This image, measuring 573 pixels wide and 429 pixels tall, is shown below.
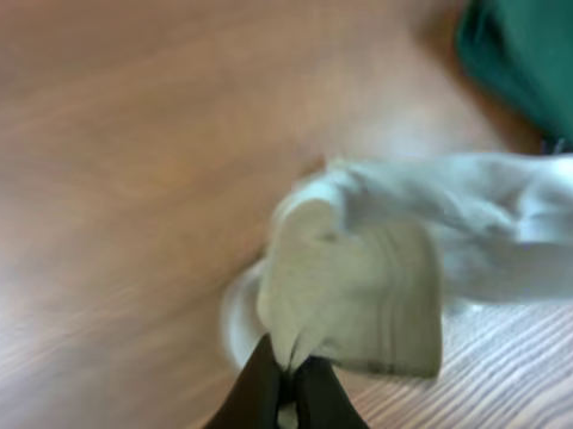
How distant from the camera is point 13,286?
8.98 inches

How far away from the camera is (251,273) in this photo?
265 mm

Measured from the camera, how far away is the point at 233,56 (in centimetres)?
27.5

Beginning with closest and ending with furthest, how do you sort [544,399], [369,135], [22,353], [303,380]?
[303,380], [22,353], [369,135], [544,399]

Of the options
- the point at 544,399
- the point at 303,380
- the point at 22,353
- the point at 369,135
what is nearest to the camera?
the point at 303,380

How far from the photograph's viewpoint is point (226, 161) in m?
0.27

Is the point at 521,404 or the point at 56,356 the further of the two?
the point at 521,404

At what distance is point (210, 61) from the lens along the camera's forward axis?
0.887ft

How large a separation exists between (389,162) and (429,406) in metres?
0.19

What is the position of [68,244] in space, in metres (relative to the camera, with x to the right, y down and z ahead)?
(-0.133, 0.019, 0.237)

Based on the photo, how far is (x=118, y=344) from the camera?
24.0cm

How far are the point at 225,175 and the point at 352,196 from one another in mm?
94

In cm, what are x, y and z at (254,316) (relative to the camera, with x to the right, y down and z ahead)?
(-2.1, 6.9, 26.3)

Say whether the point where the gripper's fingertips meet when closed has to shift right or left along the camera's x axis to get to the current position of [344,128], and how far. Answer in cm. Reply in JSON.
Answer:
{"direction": "right", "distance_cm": 4.3}

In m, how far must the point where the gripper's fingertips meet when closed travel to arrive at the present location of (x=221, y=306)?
0.17

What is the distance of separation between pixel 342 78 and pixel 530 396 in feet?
1.00

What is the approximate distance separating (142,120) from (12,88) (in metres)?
0.08

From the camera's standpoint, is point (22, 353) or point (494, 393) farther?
point (494, 393)

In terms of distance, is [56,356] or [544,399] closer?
[56,356]

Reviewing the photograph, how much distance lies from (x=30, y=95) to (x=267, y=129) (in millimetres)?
150

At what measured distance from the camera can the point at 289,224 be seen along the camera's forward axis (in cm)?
27.5

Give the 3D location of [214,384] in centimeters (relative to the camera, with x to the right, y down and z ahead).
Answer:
(-4.7, 11.1, 25.3)

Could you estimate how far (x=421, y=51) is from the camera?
0.32 metres

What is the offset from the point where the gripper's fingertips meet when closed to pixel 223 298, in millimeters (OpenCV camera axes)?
(-42, 22, 164)

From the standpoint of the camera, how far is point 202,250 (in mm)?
258

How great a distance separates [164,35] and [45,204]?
0.14 m

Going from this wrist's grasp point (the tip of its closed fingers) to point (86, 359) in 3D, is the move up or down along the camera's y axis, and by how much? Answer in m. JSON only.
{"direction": "down", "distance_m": 0.054}
